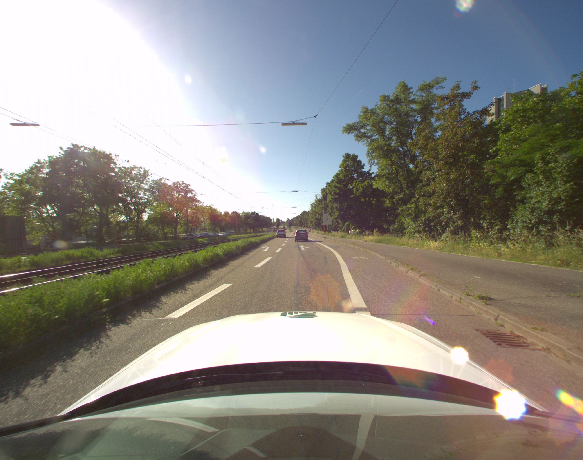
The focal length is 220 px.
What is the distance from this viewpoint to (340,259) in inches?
421

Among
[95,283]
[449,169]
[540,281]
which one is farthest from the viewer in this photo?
[449,169]

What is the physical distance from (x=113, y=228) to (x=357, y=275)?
4156 cm

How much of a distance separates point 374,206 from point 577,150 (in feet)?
60.2

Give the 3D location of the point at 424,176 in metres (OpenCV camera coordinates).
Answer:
(9.51, -3.80, 16.08)

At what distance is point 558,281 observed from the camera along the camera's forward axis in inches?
202

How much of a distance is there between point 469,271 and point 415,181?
28.9m

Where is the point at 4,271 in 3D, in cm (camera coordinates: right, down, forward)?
(-1178, 170, 882)

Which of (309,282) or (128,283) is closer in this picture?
(128,283)

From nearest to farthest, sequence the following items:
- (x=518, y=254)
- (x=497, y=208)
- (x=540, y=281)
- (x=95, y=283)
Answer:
(x=95, y=283) → (x=540, y=281) → (x=518, y=254) → (x=497, y=208)

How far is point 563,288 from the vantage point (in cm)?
458

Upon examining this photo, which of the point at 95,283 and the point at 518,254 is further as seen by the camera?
the point at 518,254

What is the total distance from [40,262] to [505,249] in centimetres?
1984

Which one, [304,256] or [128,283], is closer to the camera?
[128,283]

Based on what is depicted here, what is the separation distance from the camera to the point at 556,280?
17.1 ft

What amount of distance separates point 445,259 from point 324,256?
5.34m

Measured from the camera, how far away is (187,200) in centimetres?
4656

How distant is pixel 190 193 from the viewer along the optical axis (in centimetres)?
4528

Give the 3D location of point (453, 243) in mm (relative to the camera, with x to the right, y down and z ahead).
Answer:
(8075, 751, 11161)

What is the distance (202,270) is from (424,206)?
14.8 metres

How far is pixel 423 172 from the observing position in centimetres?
1529

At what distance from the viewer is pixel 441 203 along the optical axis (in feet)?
51.3

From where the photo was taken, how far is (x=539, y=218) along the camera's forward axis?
330 inches
